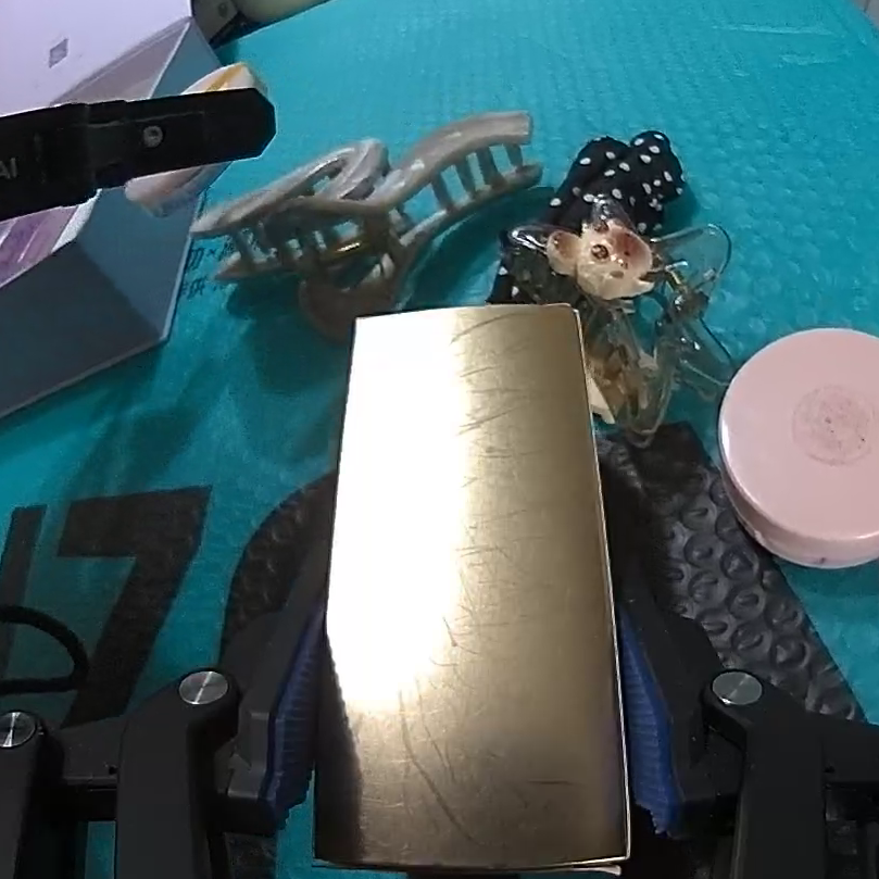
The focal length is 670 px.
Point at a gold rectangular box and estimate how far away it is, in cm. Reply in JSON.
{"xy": [475, 715], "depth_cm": 8.6}
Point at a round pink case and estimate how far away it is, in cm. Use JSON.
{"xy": [831, 421], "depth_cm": 12.0}
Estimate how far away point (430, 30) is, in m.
0.327
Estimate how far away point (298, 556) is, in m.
0.169
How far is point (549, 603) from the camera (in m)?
0.095
